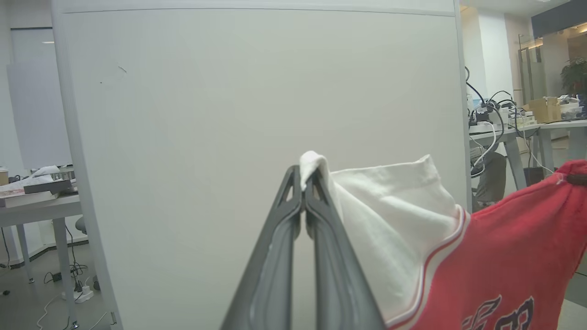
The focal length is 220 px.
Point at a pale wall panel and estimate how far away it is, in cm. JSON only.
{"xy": [229, 114], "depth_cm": 52.8}
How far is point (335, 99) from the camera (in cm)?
58.0
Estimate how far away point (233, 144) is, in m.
0.548
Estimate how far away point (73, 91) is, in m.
0.453
